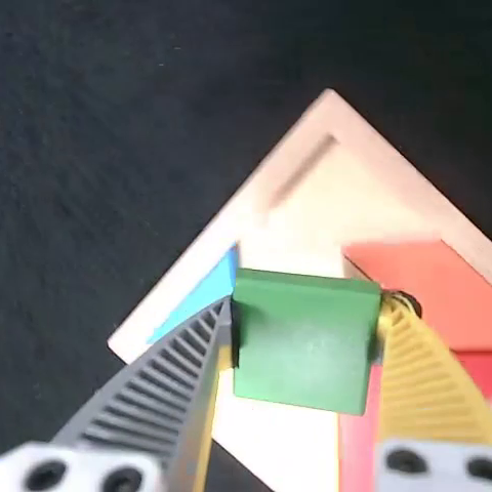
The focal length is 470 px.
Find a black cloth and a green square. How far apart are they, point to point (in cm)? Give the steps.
Black cloth: at (115, 118), depth ≈ 15.4 cm
Green square: at (306, 330), depth ≈ 12.1 cm
Offset in the image plane ≈ 8.8 cm
Depth offset = 15.4 - 12.1 = 3.3 cm
Distance = √(offset in the image plane² + depth offset²) = √(8.8² + 3.3²) = 9.4 cm
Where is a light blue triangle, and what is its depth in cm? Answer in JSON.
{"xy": [217, 284], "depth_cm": 15.9}
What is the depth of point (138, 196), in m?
0.158
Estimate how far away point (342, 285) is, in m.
0.119
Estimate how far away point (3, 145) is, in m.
0.159
